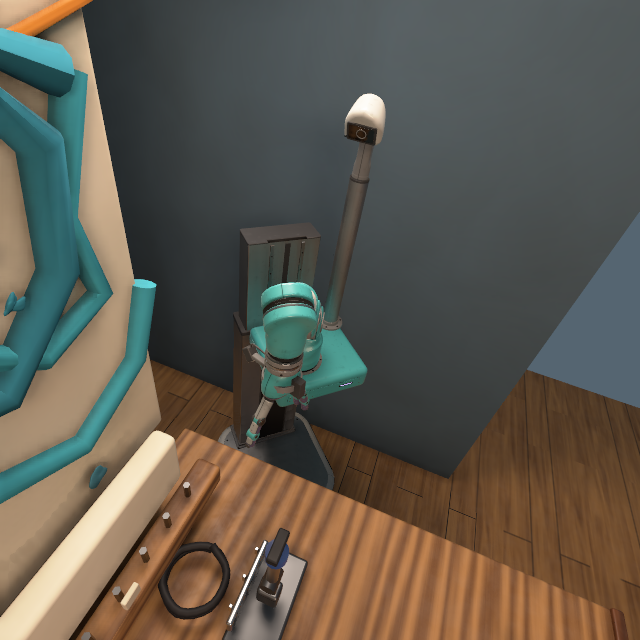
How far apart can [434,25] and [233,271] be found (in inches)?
43.63

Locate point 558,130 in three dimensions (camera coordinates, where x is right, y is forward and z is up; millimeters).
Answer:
(618, 1053, 491)

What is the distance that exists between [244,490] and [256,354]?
638 millimetres

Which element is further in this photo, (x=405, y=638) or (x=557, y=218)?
(x=557, y=218)

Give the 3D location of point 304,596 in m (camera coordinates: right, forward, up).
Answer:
(-0.037, 0.978, -0.666)

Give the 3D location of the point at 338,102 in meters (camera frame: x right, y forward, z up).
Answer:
(0.054, 1.196, 0.641)

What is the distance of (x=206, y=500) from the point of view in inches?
40.84

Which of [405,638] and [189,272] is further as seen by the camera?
[189,272]

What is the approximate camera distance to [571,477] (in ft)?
7.143

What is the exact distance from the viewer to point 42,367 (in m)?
0.595

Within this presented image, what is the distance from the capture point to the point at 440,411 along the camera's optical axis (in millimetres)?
1801

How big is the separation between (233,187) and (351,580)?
4.250 ft

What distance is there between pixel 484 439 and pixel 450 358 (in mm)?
943

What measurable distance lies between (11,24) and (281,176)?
1.003 metres

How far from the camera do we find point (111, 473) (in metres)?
0.917

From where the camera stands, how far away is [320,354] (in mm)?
1267

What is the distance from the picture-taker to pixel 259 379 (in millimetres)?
1518

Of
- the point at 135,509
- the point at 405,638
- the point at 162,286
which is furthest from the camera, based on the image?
the point at 162,286

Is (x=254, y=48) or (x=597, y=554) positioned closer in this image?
(x=254, y=48)

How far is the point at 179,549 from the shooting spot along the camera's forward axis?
0.954 m

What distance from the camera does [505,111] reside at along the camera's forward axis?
1.068 m

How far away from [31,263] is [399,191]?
3.393ft

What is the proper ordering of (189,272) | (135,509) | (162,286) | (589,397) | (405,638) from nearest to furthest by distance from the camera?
(135,509)
(405,638)
(189,272)
(162,286)
(589,397)
